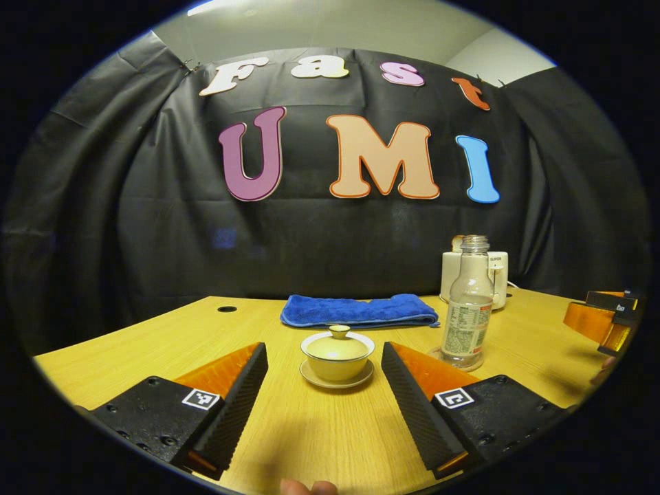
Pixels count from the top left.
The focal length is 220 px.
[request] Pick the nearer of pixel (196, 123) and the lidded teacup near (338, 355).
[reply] lidded teacup near (338, 355)
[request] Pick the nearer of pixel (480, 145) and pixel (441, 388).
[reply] pixel (441, 388)
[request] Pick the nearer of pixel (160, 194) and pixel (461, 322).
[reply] pixel (461, 322)
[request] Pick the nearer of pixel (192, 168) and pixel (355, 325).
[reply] pixel (355, 325)
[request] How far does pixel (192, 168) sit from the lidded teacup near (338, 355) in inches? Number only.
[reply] 30.4
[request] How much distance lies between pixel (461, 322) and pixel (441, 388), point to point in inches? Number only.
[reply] 7.3
